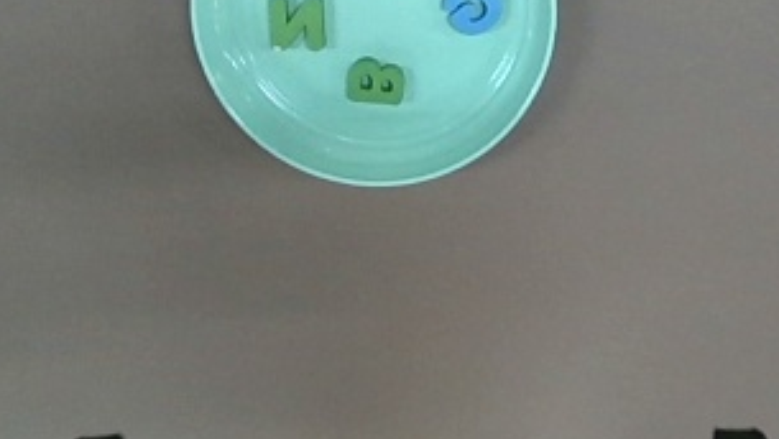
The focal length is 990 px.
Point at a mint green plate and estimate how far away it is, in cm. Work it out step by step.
Pixel: (374, 42)
Edges: (192, 7), (555, 7)
Size in the image = 555 - 192 = 363 px
Actual size ≈ 19.7 cm
Distance = focal length × actual size / size in the image = 990 × 19.7 / 363 = 53.7 cm
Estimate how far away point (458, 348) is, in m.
0.621
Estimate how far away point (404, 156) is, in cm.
56.8
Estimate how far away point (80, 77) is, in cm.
57.2
